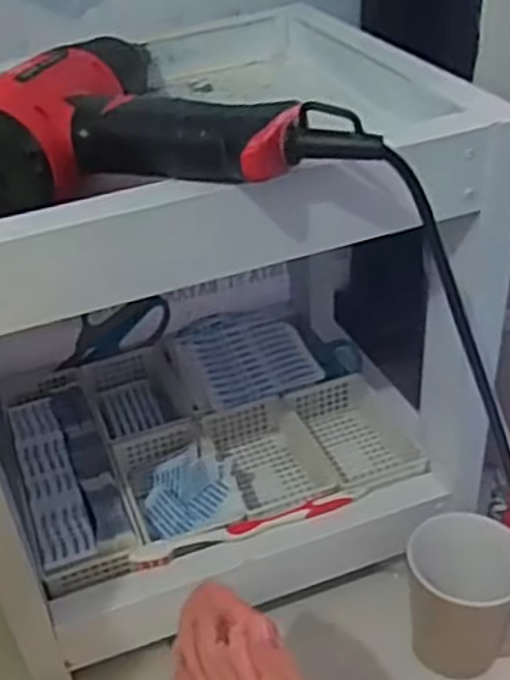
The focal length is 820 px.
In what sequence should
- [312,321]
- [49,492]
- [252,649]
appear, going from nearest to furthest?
[252,649] → [49,492] → [312,321]

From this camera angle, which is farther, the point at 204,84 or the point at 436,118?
the point at 204,84

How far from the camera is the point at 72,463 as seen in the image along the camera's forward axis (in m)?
0.651

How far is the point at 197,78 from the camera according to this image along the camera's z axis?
0.667 m

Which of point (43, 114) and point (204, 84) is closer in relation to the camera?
point (43, 114)

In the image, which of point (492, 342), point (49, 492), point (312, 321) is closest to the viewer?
point (492, 342)

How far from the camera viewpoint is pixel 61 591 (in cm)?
56.9

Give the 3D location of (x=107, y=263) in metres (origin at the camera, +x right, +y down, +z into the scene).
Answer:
(-0.077, -0.039, 0.429)

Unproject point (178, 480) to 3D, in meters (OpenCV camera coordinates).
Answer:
(-0.060, 0.112, 0.645)

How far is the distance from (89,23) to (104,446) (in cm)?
33.9

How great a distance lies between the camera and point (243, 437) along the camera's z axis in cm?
70.2

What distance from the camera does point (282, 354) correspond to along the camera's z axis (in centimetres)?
73.4

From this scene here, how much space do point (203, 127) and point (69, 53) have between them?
0.147 metres

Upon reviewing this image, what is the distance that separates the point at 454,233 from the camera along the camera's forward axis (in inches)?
19.93

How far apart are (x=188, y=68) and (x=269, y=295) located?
0.842 ft

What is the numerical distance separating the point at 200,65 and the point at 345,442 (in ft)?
1.086

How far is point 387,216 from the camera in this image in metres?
0.454

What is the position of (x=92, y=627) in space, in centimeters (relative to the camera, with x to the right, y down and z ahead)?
(-11.5, 20.3, 56.4)

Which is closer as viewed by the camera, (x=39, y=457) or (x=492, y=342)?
(x=492, y=342)

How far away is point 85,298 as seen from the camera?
43.3cm

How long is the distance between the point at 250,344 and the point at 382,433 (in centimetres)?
14.2

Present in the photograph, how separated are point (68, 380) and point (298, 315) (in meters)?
0.237

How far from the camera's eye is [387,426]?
70.8 centimetres
